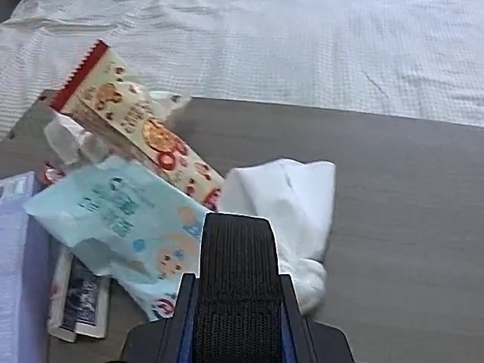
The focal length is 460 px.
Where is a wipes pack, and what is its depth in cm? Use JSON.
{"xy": [120, 216], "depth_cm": 21.0}
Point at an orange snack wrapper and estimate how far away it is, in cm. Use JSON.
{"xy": [104, 98], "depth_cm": 23.7}
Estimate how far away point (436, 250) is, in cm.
21.9
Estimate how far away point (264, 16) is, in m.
0.598
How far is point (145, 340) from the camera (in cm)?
9.1
